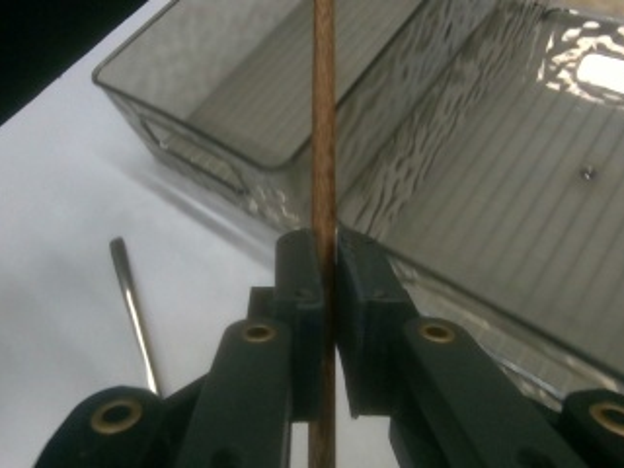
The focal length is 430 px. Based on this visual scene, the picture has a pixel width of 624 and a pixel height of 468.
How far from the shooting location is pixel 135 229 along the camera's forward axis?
28.2cm

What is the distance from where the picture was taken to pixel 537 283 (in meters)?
0.222

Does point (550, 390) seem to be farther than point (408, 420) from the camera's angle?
Yes

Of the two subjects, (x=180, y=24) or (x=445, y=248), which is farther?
(x=180, y=24)

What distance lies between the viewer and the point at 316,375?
0.235ft

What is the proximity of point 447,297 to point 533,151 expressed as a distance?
0.487 feet

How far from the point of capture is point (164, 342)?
0.788 feet

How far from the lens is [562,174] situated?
0.249m

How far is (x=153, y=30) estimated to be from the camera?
0.882 ft

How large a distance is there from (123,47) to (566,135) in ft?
0.903

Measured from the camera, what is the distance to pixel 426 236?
9.62 inches

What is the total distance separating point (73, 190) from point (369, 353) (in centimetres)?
30.8

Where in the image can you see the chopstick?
(322, 125)

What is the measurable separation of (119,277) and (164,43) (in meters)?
0.160

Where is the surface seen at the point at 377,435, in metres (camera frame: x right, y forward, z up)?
(0.031, 0.201, -0.095)

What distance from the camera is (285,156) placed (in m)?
0.289

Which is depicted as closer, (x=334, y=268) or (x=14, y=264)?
(x=334, y=268)

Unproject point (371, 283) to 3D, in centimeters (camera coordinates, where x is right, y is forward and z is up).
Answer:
(1.0, 7.2, -0.8)
